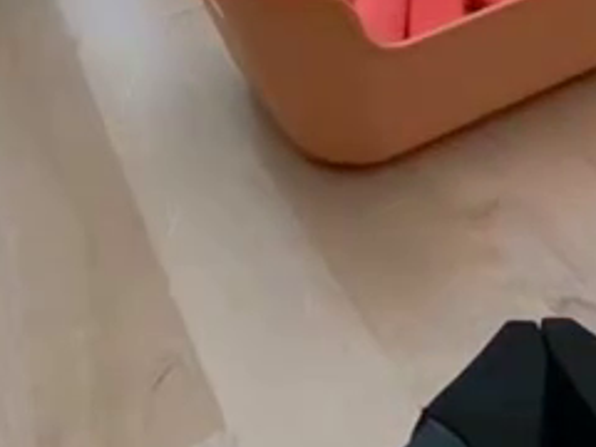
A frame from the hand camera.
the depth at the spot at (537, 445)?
0.066m.
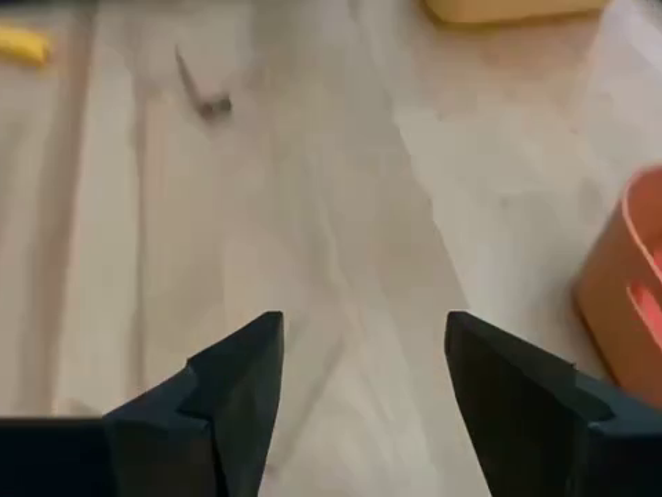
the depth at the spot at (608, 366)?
0.245m.
